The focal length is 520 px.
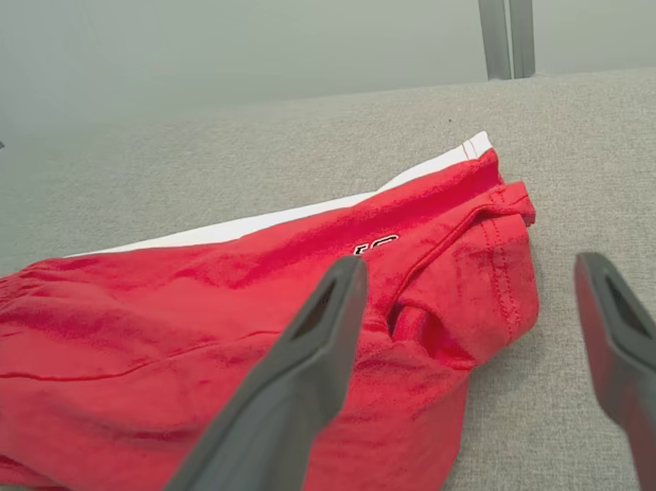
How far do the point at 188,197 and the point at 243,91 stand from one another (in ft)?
1.753

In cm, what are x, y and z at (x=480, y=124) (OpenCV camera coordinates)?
(12.0, -9.7, 40.0)

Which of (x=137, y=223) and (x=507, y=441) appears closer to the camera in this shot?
(x=507, y=441)

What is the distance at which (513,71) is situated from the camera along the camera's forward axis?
0.749 meters

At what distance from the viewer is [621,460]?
19.3 cm

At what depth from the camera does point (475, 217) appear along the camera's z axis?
0.731 ft

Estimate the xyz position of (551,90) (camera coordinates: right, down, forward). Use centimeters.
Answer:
(19.5, -13.8, 42.8)

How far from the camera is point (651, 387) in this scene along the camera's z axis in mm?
69

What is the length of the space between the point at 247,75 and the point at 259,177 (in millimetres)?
526

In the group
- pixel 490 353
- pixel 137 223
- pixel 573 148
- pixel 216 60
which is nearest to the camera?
pixel 490 353

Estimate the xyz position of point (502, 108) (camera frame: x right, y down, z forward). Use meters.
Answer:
(0.144, -0.115, 0.414)

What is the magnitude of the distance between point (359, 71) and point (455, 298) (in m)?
0.689

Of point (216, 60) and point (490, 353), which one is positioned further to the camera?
point (216, 60)

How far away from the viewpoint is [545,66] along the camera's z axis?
0.723m

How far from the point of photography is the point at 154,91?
0.973 metres

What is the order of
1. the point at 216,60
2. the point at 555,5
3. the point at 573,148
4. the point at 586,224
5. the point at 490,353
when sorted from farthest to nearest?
the point at 216,60 → the point at 555,5 → the point at 573,148 → the point at 586,224 → the point at 490,353

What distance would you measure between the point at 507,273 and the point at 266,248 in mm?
161

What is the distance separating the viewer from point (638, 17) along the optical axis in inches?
24.98

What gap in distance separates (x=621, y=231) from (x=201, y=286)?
0.805ft

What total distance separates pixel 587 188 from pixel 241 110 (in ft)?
1.250

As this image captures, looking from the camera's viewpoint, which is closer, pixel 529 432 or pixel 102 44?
pixel 529 432

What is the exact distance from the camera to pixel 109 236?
0.423 metres

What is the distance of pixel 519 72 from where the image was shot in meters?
0.744
